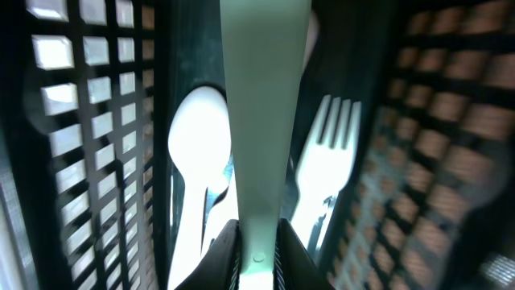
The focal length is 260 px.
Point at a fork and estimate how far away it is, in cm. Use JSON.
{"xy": [326, 162], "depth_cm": 13.6}
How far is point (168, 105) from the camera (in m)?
0.138
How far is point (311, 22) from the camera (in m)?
0.118
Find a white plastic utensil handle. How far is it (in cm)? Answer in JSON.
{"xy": [265, 121], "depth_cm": 7.1}
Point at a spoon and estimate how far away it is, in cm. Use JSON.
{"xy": [197, 153], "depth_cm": 13.4}
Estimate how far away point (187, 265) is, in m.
0.168
